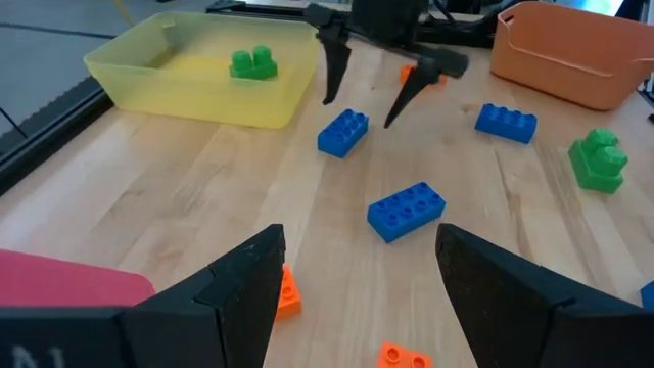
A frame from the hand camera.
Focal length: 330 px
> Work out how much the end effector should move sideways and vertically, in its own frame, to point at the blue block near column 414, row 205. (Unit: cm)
Right by 6.4 cm, down by 6.0 cm.
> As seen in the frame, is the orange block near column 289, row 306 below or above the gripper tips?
Below.
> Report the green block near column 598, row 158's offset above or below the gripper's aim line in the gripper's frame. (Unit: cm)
Down by 2.9 cm.
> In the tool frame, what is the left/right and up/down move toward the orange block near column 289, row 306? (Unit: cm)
Left by 3.8 cm, down by 10.2 cm.
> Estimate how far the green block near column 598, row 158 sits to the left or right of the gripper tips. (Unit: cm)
Right by 25.6 cm.
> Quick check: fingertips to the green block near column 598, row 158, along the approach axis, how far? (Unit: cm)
About 22.0 cm.
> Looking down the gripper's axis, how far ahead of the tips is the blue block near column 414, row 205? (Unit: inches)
About 6.9 in.
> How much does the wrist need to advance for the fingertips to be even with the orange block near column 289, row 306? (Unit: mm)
About 93 mm.
